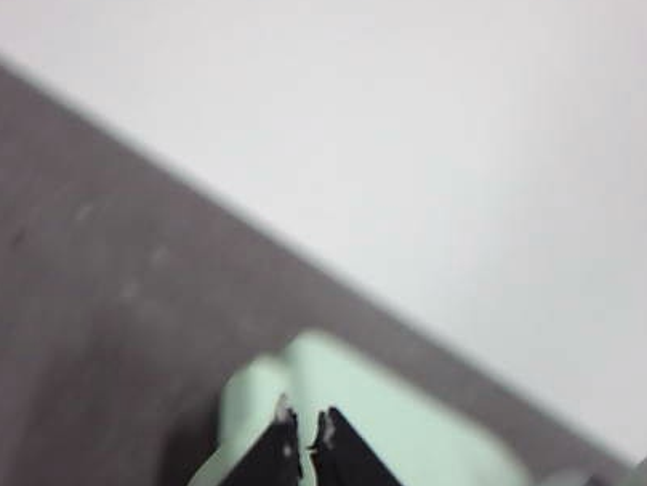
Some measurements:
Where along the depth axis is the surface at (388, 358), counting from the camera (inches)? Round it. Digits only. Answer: 25
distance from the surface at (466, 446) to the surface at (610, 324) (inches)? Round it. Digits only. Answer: 23
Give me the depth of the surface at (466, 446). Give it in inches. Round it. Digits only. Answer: 14
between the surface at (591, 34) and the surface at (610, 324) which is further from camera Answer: surface at (610, 324)
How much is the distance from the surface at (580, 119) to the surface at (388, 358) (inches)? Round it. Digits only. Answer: 13
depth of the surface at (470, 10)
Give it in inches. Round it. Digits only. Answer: 27
